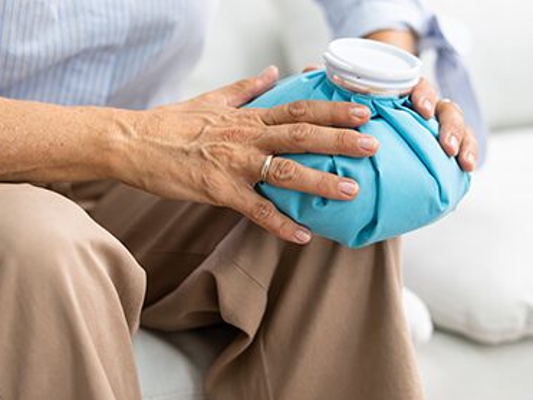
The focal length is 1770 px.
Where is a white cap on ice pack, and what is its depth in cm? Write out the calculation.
Position in the image: (371, 66)
Opposite edges: (322, 58), (421, 75)
Size in the image = sqrt((421 - 322)^2 + (75 - 58)^2) = 100 px
True size ≈ 7.7 cm
Distance from the camera = focal length * true size / size in the image = 1770 * 7.7 / 100 = 136.3 cm
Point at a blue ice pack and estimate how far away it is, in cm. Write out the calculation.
Position in the image: (379, 177)
Opposite edges: (247, 105), (454, 206)
Size in the image = sqrt((454 - 247)^2 + (206 - 105)^2) = 230 px
True size ≈ 17.6 cm
Distance from the camera = focal length * true size / size in the image = 1770 * 17.6 / 230 = 135.4 cm
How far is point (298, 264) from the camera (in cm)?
142.5
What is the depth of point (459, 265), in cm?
165.5
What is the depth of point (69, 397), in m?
1.290
